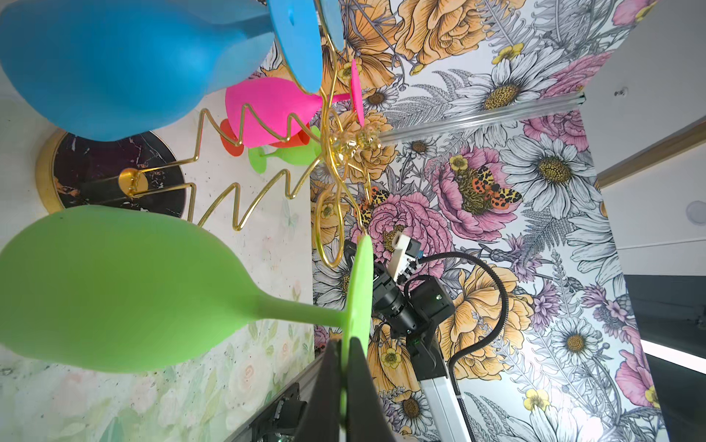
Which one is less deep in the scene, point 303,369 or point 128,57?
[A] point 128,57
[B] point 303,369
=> A
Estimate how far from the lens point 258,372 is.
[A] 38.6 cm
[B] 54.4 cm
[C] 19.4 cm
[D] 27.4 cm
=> B
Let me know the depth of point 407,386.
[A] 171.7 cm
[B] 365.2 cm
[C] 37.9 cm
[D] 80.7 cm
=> D
